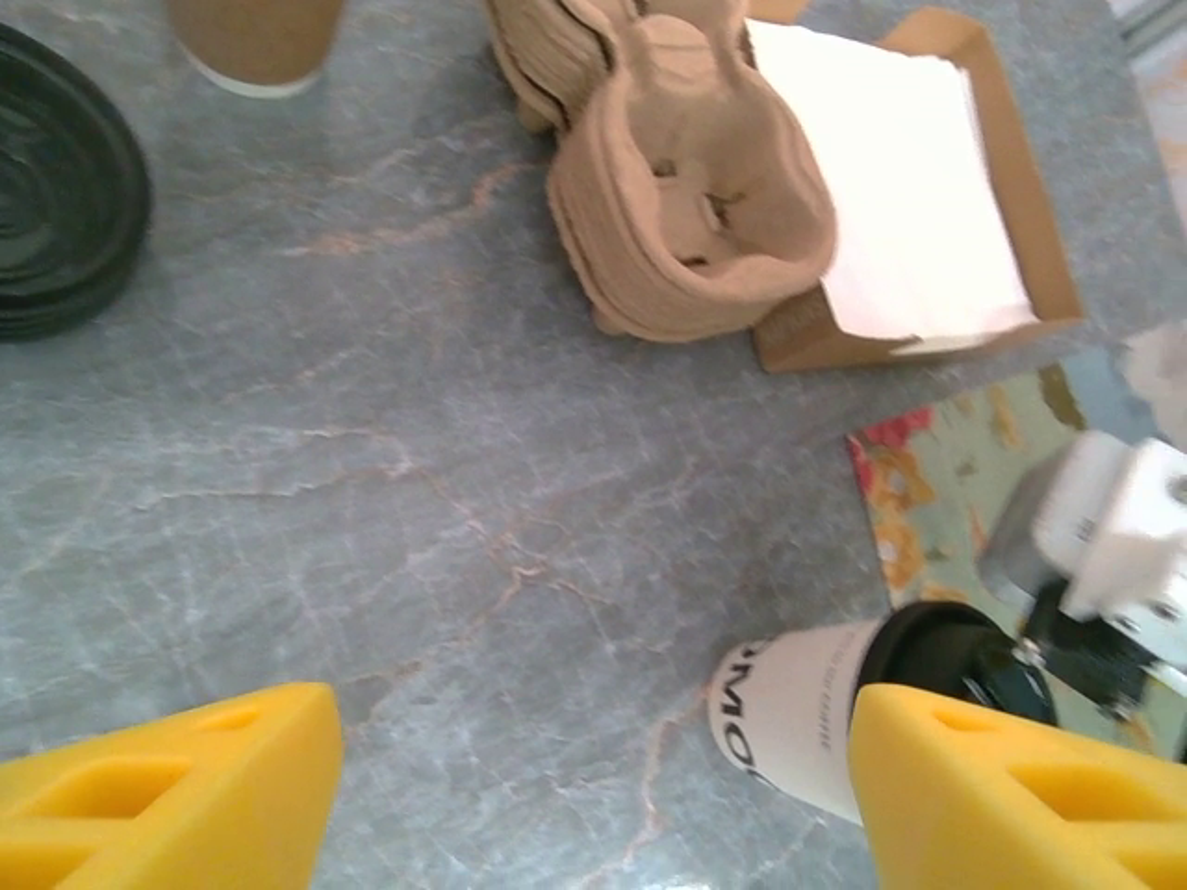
Operator: With respect to the black lid at column 76, row 195, is the brown pulp cup carrier at column 690, row 199 on the right or the left as seen in the photo?
Options: left | right
Robot: right
Operator: Would the brown pulp cup carrier at column 690, row 199 be too wide for fingers opened to 0.23 m?
Options: Yes | No
Robot: No
